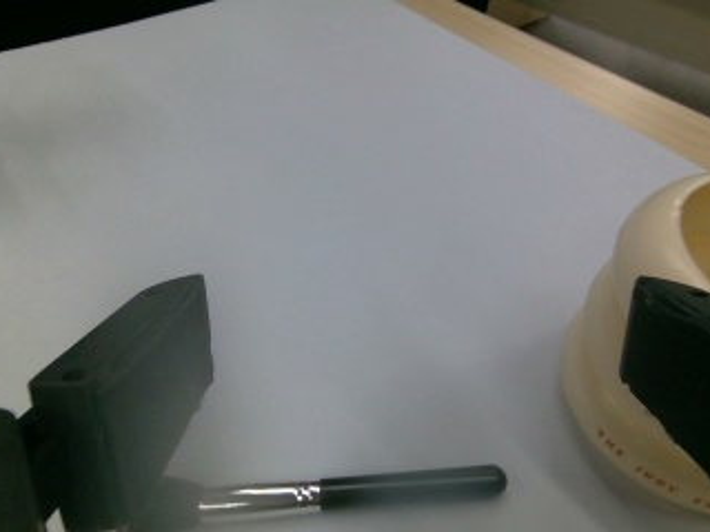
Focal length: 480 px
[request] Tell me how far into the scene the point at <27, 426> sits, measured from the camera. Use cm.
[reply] Looks like 6.3 cm.
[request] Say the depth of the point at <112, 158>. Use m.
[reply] The camera is 0.348 m from the point at <112, 158>.
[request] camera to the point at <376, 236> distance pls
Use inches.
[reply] 11.4 in or so.
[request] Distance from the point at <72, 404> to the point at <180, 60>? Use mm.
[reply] I get 450 mm.
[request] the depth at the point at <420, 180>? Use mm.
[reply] The camera is 322 mm from the point at <420, 180>.
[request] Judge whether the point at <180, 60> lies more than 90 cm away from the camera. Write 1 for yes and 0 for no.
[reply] 0
